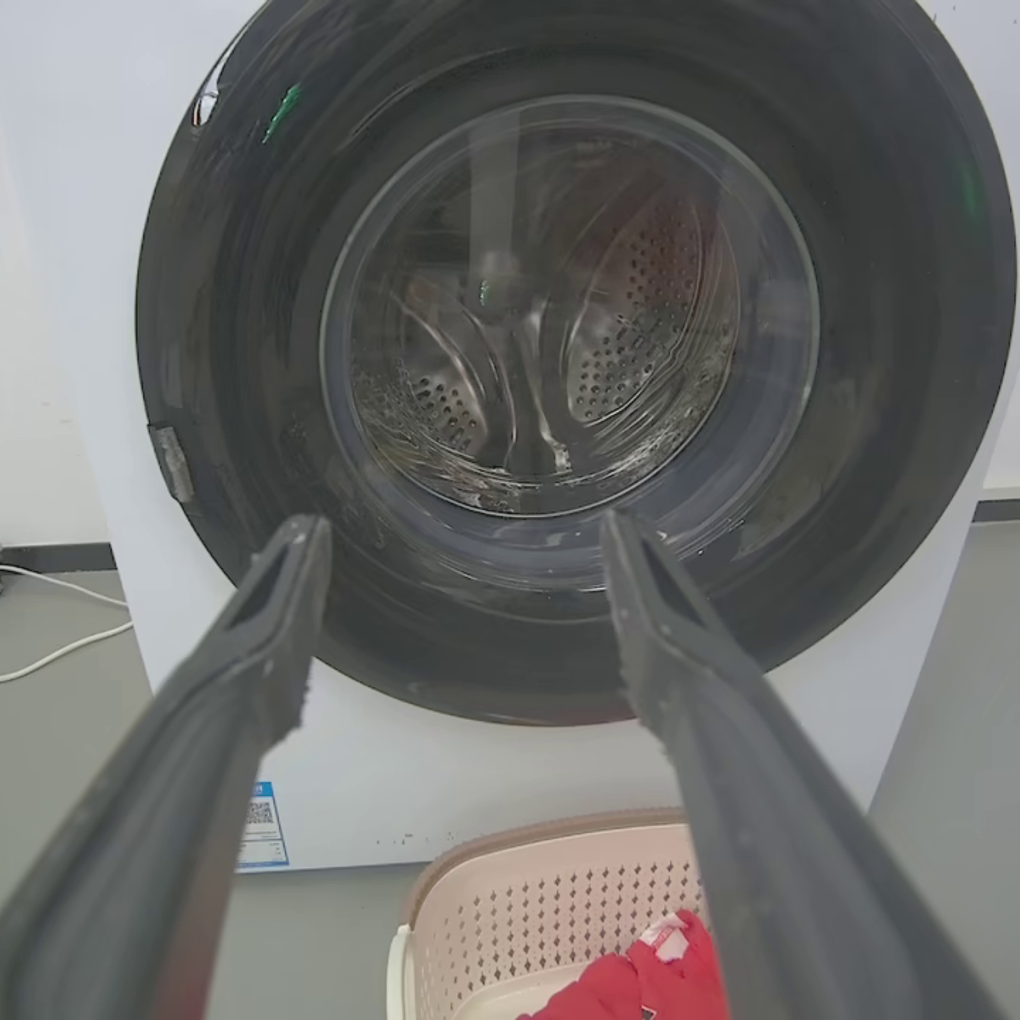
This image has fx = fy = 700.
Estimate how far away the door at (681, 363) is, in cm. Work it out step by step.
Actual size ≈ 48.3 cm
Edges: (139, 363), (1003, 363)
Size in pixels = 1003 - 139 = 864 px
Depth = focal length * actual size / size in pixels = 700 * 48.3 / 864 = 39.1 cm
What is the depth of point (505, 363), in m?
0.47
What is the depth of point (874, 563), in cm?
44.3
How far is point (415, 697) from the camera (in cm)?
48.3
